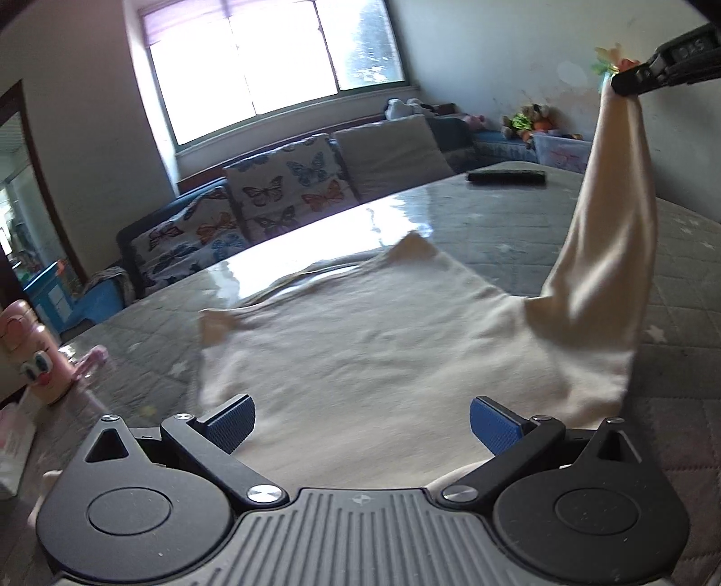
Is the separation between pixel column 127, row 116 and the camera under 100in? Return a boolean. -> true
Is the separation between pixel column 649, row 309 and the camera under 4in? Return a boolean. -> false
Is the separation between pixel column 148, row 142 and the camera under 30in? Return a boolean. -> false
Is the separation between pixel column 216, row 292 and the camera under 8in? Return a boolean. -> false
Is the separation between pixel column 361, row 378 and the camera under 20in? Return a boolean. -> true
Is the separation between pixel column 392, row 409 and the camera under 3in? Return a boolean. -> false
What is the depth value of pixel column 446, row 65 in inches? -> Roughly 77.6in from the viewpoint.
